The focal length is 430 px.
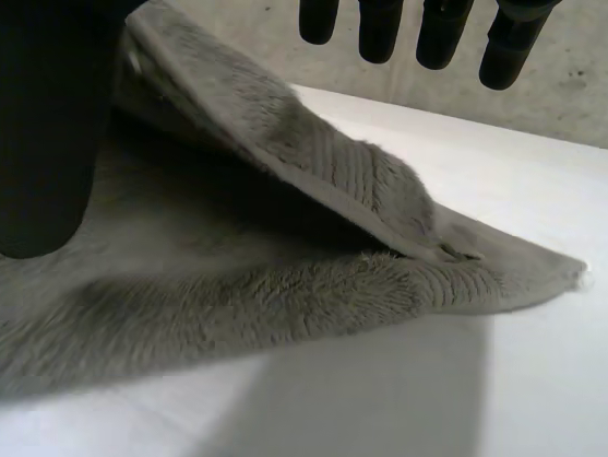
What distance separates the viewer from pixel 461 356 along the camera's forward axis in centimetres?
18.7

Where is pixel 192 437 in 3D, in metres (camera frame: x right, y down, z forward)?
(-0.039, 0.072, 0.150)

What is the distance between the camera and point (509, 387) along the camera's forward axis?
178 millimetres

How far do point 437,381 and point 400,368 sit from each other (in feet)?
0.050

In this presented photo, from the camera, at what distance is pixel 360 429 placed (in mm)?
159

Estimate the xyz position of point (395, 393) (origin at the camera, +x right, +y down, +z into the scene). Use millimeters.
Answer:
(36, 65, 171)

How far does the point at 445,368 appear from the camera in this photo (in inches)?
7.16

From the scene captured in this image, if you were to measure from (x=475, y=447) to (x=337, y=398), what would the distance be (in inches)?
2.04

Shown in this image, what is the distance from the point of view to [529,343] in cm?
19.6

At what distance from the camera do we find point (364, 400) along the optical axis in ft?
0.549

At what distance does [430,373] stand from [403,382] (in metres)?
0.013

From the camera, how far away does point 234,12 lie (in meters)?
0.649

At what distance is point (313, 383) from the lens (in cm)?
17.1

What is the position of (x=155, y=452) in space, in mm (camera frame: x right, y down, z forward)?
(-50, 75, 145)

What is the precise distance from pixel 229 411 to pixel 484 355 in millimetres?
110

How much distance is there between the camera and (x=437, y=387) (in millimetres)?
175
